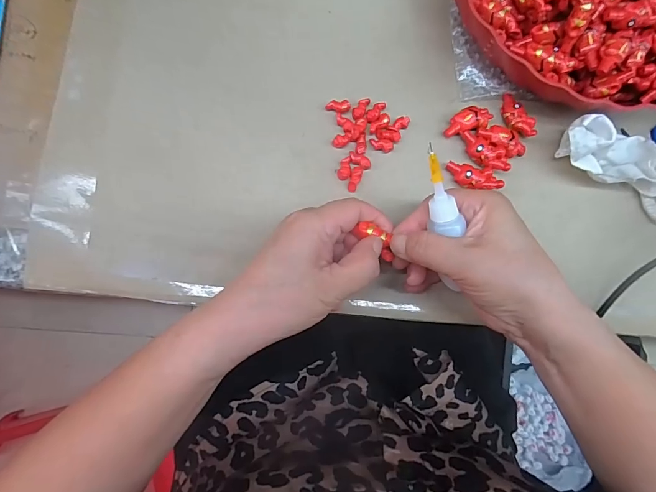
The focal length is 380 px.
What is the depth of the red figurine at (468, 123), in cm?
29.4
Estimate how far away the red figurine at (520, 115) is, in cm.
30.0
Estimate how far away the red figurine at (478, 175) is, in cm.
28.5
